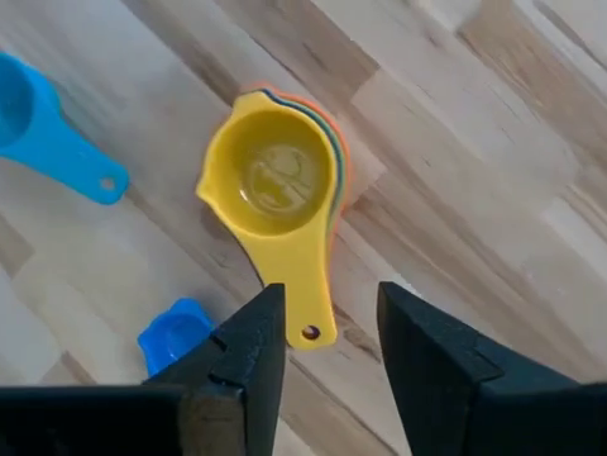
Q1. Q: how far are the fingertips from the teal measuring cup at <9, 124>?
A1. 12.1 in

Q2. State whether the yellow measuring cup at <268, 179> appears left or right of the gripper.
A2. left

Q3. In the approach direction, what's the distance between the fingertips and the yellow measuring cup at <268, 179>?
A3. 6.2 in

